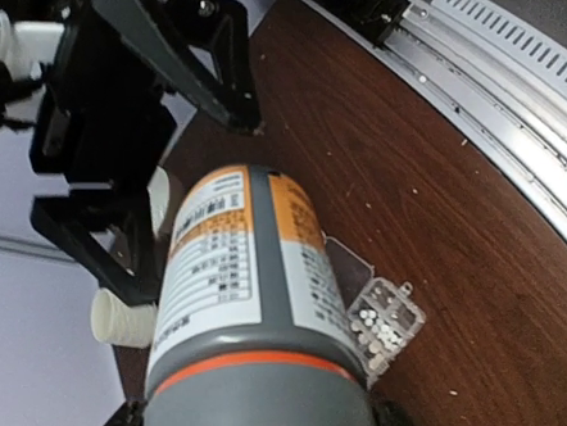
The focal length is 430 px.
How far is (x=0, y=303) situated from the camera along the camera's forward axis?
71.2 centimetres

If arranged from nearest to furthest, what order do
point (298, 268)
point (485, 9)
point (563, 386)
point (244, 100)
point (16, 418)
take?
point (298, 268) → point (244, 100) → point (563, 386) → point (485, 9) → point (16, 418)

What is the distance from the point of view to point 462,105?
1.283 ft

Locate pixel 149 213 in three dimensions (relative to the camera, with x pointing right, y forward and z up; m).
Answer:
(-0.072, 0.226, 0.000)

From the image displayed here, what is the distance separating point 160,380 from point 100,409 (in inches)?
30.21

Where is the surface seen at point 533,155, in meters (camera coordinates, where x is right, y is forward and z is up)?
(0.218, 0.333, 0.048)

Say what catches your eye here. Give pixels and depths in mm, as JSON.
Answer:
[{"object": "box", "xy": [398, 334], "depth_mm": 387}]

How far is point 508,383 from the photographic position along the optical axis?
310mm

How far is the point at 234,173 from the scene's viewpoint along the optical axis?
141 mm

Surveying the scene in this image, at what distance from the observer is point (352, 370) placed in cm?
8.6

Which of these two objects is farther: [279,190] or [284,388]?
[279,190]

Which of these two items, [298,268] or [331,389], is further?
[298,268]

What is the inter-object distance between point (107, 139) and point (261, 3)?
1.995 feet

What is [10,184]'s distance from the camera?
29.16 inches

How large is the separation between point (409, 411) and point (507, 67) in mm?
335

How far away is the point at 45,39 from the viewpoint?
0.159 meters

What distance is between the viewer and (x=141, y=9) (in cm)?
13.0

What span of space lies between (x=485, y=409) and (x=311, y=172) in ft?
1.065
